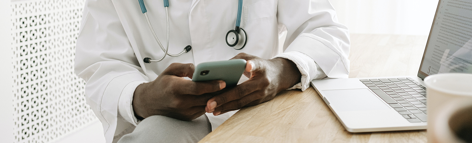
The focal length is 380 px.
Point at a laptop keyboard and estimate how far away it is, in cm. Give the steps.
Pixel: (401, 96)
Edge pixels: (361, 79), (427, 112)
Size in the image = √((427 - 361)² + (112 - 79)²) = 74 px
Physical size ≈ 13.9 cm
Depth = focal length · physical size / size in the image = 380 · 13.9 / 74 = 71.4 cm
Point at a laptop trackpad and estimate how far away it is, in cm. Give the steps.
Pixel: (354, 100)
Edge pixels: (323, 95), (389, 107)
Size in the image = √((389 - 323)² + (107 - 95)²) = 67 px
Physical size ≈ 12.3 cm
Depth = focal length · physical size / size in the image = 380 · 12.3 / 67 = 69.8 cm
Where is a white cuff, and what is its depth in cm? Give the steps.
Pixel: (303, 68)
Edge pixels: (288, 52), (313, 79)
Size in the image = √((313 - 288)² + (79 - 52)²) = 37 px
Physical size ≈ 7.9 cm
Depth = focal length · physical size / size in the image = 380 · 7.9 / 37 = 81.1 cm
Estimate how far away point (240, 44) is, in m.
0.98
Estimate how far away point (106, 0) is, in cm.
94.1
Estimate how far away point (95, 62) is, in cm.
92.2
